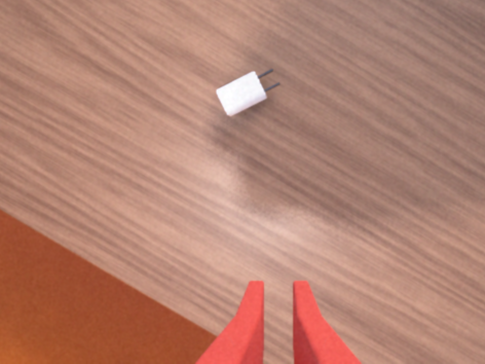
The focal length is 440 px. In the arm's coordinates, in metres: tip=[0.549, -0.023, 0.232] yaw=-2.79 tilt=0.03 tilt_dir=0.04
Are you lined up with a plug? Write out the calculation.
Plug: at (243, 93)
Spot straight below the gripper: (286, 207)
Gap right in the image ≈ -0.036 m
Gap up in the image ≈ 0.100 m
Image right, in the arm's axes = (cos(yaw), sin(yaw)) = (cos(-2.79), sin(-2.79)) = (-0.939, -0.344)
Image up, in the arm's axes = (-sin(yaw), cos(yaw)) = (0.344, -0.939)
Move = gap right × image right + gap up × image up = -0.036 × (-0.939, -0.344) + 0.100 × (0.344, -0.939) = (0.068, -0.082) m
New position = tip + move = (0.549, -0.023) + (0.068, -0.082) = (0.617, -0.105) m
Length of the move = √(0.068² + (-0.082)²) = 0.107 m
Lined up (within 0.02 m)? 0.107 ≥ 0.02, so no
